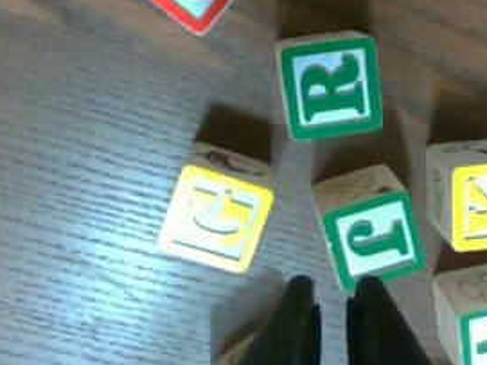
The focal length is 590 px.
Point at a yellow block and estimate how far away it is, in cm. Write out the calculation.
Location: (220, 207)
Edges: (171, 204), (259, 235)
Apparent span = √((259 − 171)² + (235 − 204)²) = 93 px
Real span ≈ 2.9 cm
Depth = focal length × real span / apparent span = 590 × 2.9 / 93 = 18.4 cm
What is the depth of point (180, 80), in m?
0.20
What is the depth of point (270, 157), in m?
0.21
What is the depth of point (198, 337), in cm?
22.3
